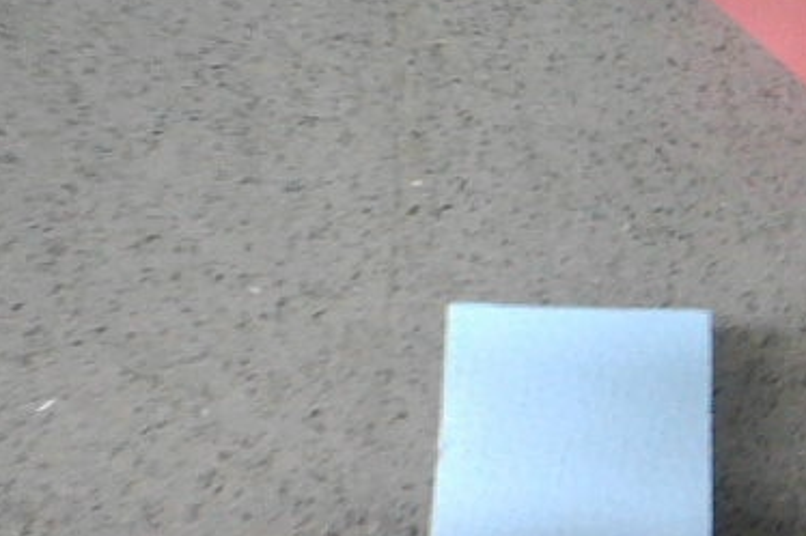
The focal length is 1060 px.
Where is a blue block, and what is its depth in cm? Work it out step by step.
Position in the image: (576, 412)
Opposite edges: (441, 450), (710, 458)
Size in pixels = sqrt((710 - 441)^2 + (458 - 450)^2) = 269 px
Actual size ≈ 5.8 cm
Depth = focal length * actual size / size in pixels = 1060 * 5.8 / 269 = 22.9 cm
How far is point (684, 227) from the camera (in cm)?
31.2
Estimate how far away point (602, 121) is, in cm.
32.5
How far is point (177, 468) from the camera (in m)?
0.29
